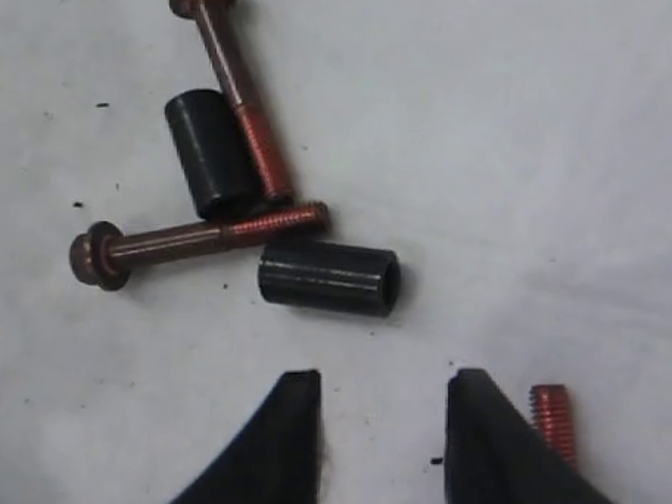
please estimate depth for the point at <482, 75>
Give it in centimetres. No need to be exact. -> 20 cm.
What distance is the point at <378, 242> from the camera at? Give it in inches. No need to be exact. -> 8 in.
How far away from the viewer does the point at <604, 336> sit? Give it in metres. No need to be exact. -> 0.18 m.
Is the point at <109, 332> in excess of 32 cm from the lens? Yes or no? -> No.
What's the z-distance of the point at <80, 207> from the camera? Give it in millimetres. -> 234 mm.
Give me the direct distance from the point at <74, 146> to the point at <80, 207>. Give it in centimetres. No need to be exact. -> 2 cm.
